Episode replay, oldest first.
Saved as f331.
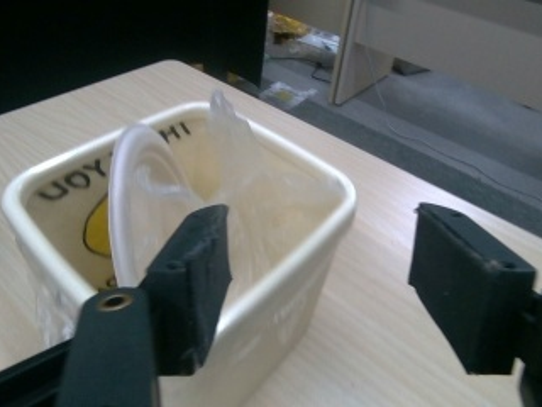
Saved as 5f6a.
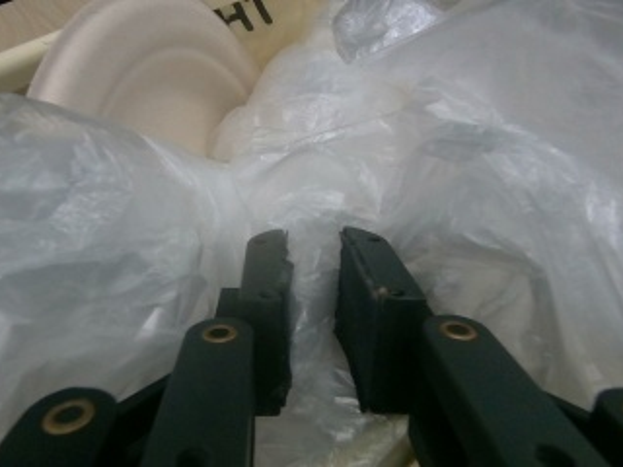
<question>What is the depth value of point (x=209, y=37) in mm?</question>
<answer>155 millimetres</answer>
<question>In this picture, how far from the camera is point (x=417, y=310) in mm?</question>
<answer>74 millimetres</answer>
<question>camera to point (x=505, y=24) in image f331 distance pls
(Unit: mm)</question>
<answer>1226 millimetres</answer>
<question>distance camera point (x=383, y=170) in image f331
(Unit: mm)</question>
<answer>476 millimetres</answer>
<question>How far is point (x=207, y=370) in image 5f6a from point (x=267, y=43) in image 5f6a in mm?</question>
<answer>161 millimetres</answer>
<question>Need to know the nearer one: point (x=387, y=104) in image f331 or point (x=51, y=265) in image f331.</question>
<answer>point (x=51, y=265) in image f331</answer>
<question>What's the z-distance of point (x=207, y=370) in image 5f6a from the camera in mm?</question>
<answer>60 millimetres</answer>
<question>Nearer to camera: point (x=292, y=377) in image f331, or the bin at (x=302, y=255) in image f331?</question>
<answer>the bin at (x=302, y=255) in image f331</answer>
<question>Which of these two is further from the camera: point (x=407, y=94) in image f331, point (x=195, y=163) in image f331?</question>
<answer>point (x=407, y=94) in image f331</answer>
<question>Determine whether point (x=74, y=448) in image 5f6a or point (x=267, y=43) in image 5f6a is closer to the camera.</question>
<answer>point (x=74, y=448) in image 5f6a</answer>
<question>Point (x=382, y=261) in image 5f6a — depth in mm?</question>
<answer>84 millimetres</answer>
